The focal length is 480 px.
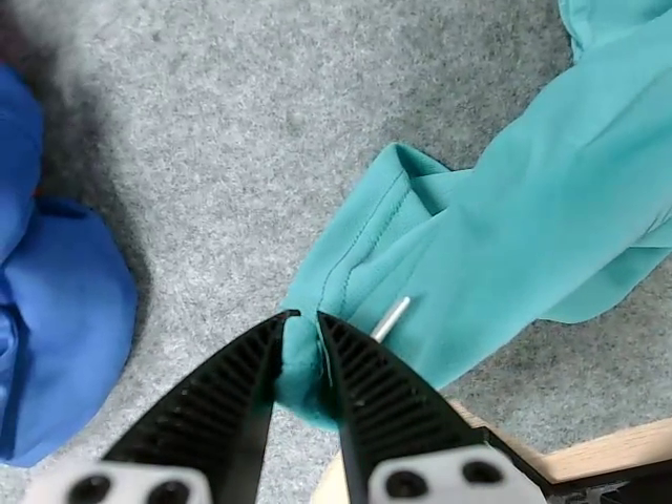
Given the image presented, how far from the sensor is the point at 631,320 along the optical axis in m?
0.24

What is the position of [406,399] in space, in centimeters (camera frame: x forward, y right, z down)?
(9.5, 1.7, 3.0)

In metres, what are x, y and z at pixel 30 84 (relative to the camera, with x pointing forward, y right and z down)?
(0.228, -0.140, -0.077)

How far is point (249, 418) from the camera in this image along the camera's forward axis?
0.309 ft

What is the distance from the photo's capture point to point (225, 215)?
9.55 inches

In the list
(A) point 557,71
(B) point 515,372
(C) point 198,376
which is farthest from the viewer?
(B) point 515,372

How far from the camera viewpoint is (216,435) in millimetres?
87

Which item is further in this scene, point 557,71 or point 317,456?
point 317,456

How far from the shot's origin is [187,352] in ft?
0.88

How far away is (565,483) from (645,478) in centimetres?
4.4

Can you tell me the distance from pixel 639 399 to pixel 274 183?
226mm

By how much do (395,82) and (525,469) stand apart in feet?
0.73

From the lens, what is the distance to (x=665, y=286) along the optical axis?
23.7 centimetres

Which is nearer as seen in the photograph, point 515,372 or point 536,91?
point 536,91

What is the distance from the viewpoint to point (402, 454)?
8.2 centimetres

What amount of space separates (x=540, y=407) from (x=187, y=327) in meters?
0.20

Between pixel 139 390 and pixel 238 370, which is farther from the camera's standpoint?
pixel 139 390

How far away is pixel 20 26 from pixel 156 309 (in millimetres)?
151

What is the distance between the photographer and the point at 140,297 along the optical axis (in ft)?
0.85

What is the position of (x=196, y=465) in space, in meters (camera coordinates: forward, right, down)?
(0.081, -0.021, 0.037)

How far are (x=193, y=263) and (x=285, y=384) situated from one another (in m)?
0.15

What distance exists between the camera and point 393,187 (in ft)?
0.71

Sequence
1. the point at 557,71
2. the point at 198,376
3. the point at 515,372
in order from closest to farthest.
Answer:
the point at 198,376
the point at 557,71
the point at 515,372
